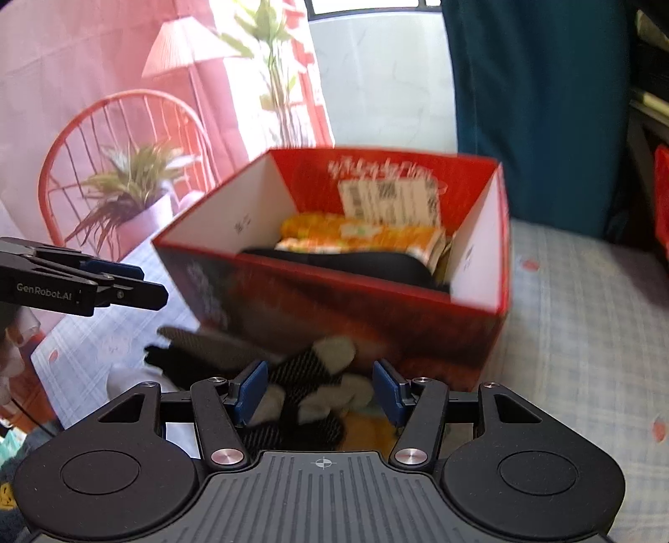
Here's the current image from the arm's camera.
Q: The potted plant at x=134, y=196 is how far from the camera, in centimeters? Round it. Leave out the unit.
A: 52
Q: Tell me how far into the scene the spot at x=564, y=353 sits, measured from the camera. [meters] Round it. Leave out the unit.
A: 0.24
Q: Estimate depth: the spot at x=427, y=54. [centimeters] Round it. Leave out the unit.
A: 137
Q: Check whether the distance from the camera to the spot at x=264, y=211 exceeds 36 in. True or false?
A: False
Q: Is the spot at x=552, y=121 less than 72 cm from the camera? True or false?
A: True
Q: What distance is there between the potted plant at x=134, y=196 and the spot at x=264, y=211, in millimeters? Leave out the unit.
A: 331
